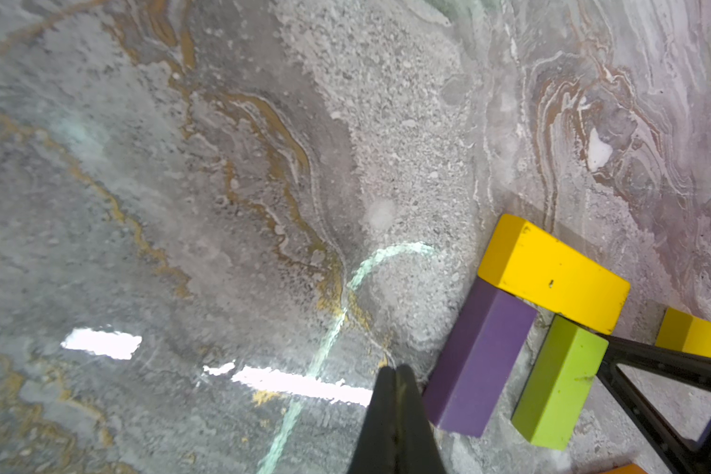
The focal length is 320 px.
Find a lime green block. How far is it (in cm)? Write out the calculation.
Pixel: (554, 396)
Endpoints: (534, 444), (582, 328)
Size in pixels = √((582 - 534)² + (444 - 328)²) = 126 px
Real size ≈ 6.0 cm
Depth = focal length × real size / size in pixels = 320 × 6.0 / 126 = 15.2 cm
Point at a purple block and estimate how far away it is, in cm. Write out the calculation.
Pixel: (491, 327)
Endpoints: (444, 346), (508, 376)
Size in pixels = √((508 - 444)² + (376 - 346)²) = 71 px
Real size ≈ 3.2 cm
Depth = focal length × real size / size in pixels = 320 × 3.2 / 71 = 14.4 cm
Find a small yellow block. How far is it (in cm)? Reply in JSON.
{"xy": [692, 335], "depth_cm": 21.0}
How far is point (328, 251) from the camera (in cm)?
11.8
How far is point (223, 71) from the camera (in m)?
0.097
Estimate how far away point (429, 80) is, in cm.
12.4
